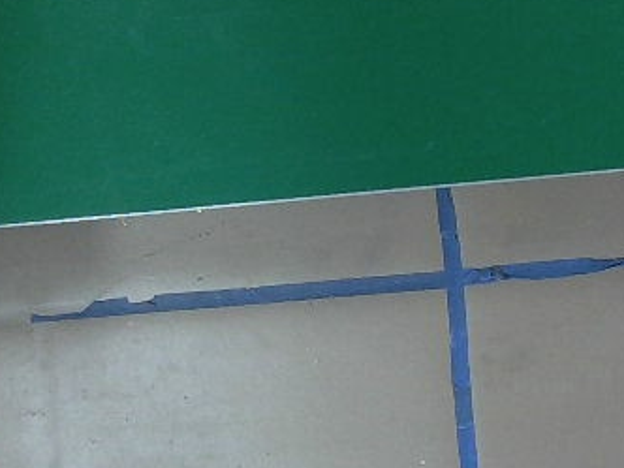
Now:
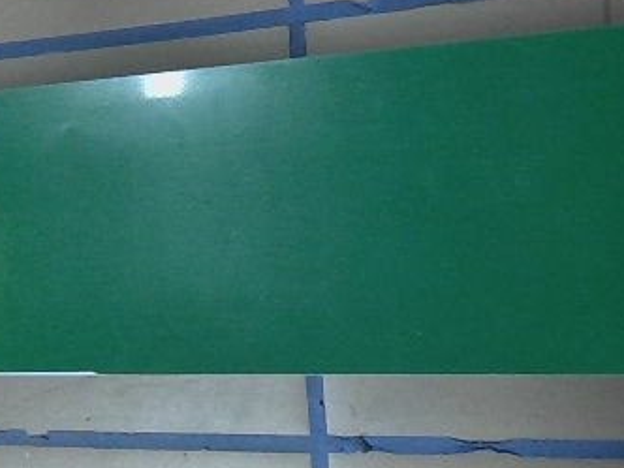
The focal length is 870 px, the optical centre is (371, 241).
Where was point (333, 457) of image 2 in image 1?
[469, 289]
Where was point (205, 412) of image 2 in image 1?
[333, 258]
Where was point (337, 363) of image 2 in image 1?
[524, 164]
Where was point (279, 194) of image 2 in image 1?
[457, 5]
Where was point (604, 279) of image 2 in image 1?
out of view
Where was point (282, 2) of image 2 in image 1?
out of view
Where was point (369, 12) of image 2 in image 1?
out of view
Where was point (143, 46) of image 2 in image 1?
out of view
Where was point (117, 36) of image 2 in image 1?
out of view
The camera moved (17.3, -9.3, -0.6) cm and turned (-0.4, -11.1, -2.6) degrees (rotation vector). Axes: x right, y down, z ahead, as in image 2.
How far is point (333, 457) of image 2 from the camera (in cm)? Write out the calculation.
Same point in image 1: (469, 289)
Lens distortion: small
Without the rotation = (469, 289) rotated by (0.4, 11.1, 2.6) degrees = (643, 293)
Disparity in x = 643 − 333 = 310 px
Pixels from centre = 643 − 371 = 272 px
Depth = (focal length × move right − pixels from centre × move ahead) ÷ disparity = (870 × 17.3 − 272 × (-0.6)) ÷ 310 = (15051 − (-163.2)) ÷ 310 = 15214.2 ÷ 310 = 49.1 cm
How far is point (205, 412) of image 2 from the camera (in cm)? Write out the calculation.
Same point in image 1: (333, 258)
Lens distortion: small
Without the rotation = (333, 258) rotated by (0.4, 11.1, 2.6) degrees = (502, 254)
Disparity in x = 502 − 205 = 297 px
Pixels from centre = 502 − 371 = 131 px
Depth = (focal length × move right − pixels from centre × move ahead) ÷ disparity = (870 × 17.3 − 131 × (-0.6)) ÷ 297 = (15051 − (-78.6)) ÷ 297 = 15129.6 ÷ 297 = 50.9 cm
